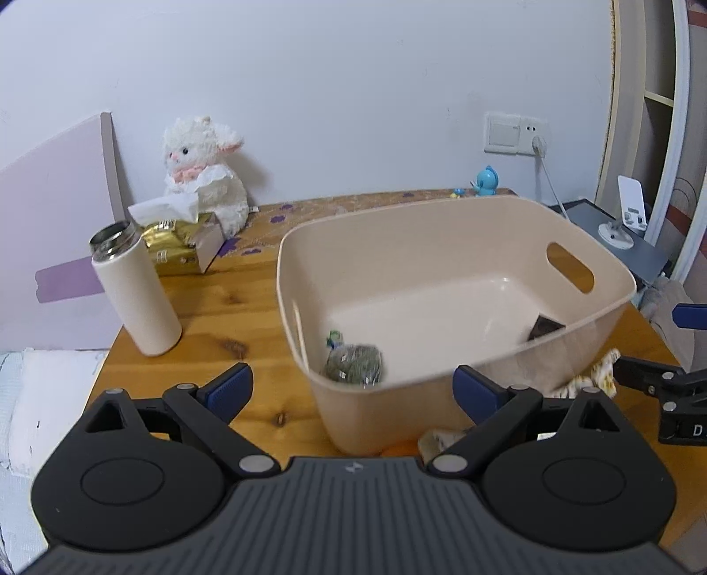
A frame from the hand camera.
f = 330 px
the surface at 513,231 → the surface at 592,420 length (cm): 33.4
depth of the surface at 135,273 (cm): 28.3
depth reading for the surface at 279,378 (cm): 31.4
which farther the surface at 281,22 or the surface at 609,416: surface at 281,22
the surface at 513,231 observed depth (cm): 36.7
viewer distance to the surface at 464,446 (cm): 6.6
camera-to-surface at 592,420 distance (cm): 7.6
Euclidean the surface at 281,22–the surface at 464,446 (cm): 65.7
